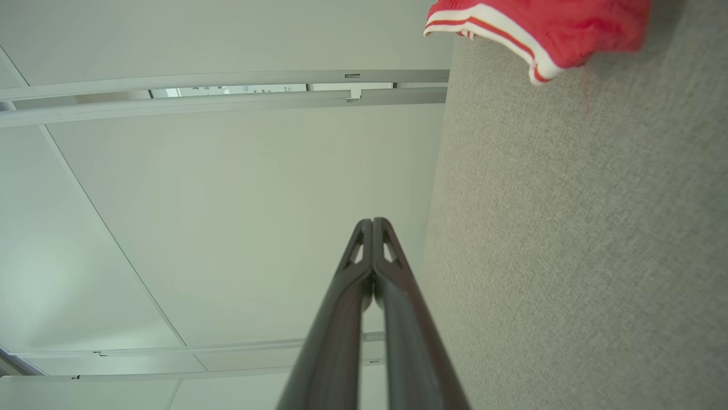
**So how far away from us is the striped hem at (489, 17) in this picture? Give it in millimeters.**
I'd say 159 mm.

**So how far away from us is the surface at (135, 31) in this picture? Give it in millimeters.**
I'd say 560 mm.

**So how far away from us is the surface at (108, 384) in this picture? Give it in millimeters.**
I'd say 1252 mm.

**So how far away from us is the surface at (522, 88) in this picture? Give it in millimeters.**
I'd say 195 mm.

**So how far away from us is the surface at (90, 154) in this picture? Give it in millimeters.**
I'd say 696 mm.

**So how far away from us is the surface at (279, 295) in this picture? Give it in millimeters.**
I'd say 1036 mm.

